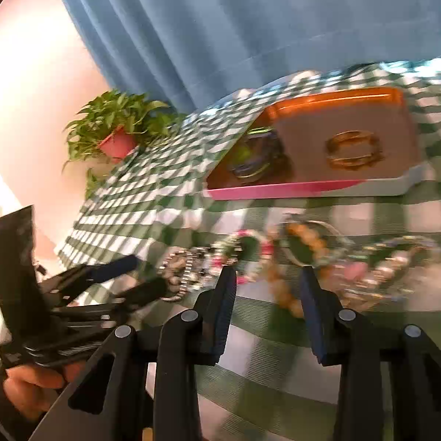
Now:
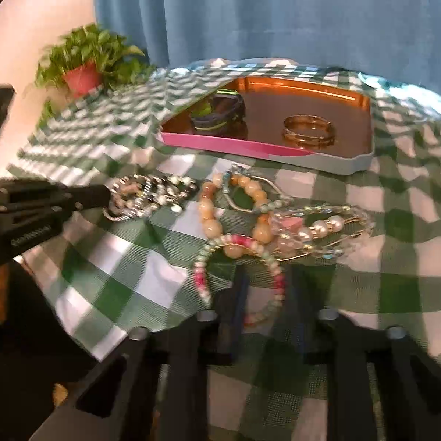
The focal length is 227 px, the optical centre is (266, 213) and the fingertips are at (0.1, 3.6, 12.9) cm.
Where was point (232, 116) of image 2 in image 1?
[272, 154]
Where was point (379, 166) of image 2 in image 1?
[433, 171]
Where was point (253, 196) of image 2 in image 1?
[312, 246]
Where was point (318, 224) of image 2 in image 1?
[382, 265]
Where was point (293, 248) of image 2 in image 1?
[362, 300]
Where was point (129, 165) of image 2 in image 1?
[183, 230]
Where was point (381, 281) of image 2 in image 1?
out of view
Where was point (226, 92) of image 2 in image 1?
[258, 132]
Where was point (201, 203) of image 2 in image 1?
[262, 263]
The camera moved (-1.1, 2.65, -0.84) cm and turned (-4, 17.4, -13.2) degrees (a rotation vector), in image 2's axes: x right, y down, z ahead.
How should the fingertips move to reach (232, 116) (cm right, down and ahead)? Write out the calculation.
Match in image 1: (272, 154)
Lens distortion: too large to triangulate
Depth by eye ~ 24.8 cm
Right of the camera ~ -4.0 cm
Down from the camera ~ -11.6 cm
Offset = (right, down, depth) - fingertips = (-4.0, -11.6, 24.8) - (0.1, 3.6, 12.9) = (-4.1, -15.2, 11.9) cm
Between the fingers? no
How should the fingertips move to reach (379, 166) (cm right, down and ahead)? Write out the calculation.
Match in image 1: (433, 171)
Lens distortion: too large to triangulate
Depth by eye ~ 20.1 cm
Right of the camera ~ 11.2 cm
Down from the camera ~ -4.7 cm
Offset = (right, down, depth) - fingertips = (11.2, -4.7, 20.1) - (0.1, 3.6, 12.9) = (11.1, -8.3, 7.2) cm
Between the fingers? no
